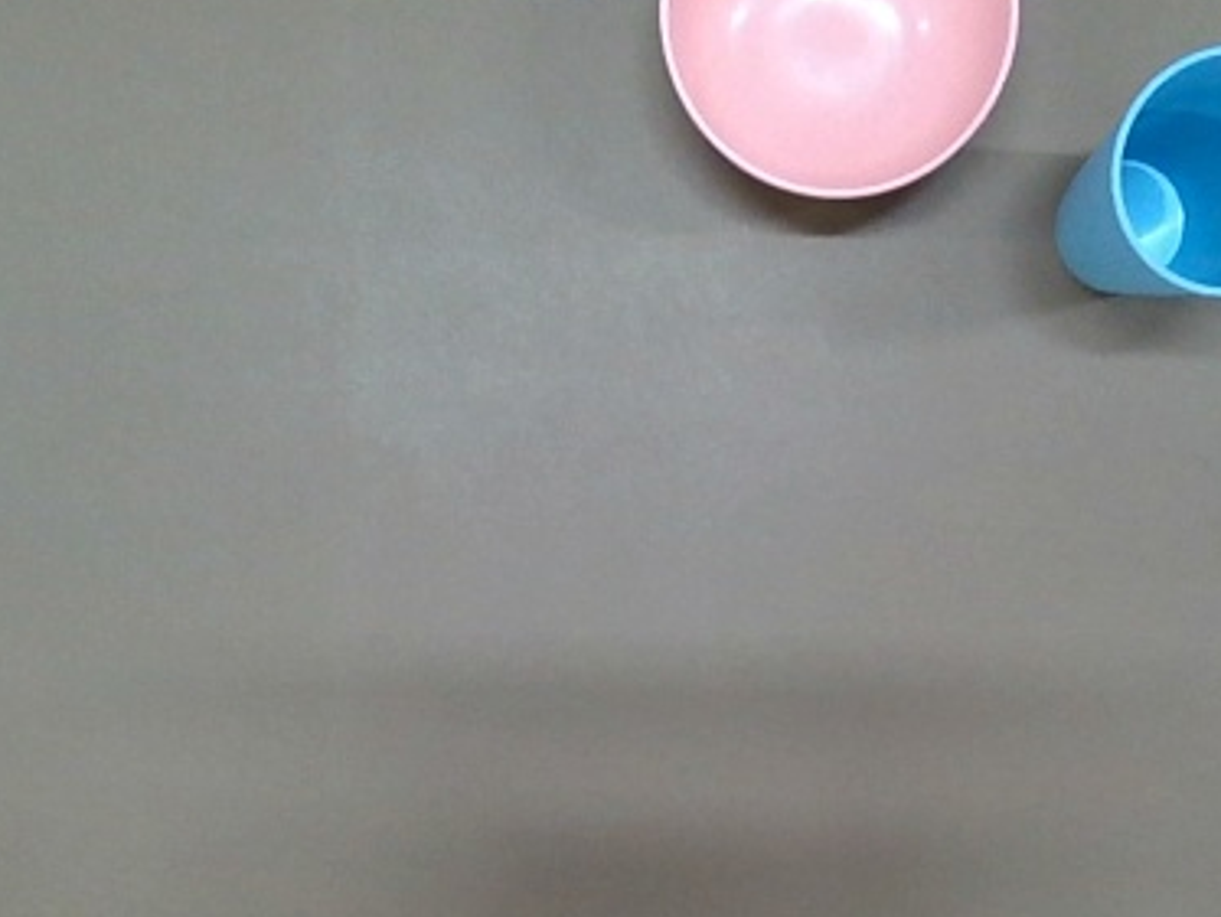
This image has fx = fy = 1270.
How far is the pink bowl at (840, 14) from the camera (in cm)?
47.9
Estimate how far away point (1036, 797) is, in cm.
56.6
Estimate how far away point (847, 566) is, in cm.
55.1
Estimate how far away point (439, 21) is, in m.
0.518
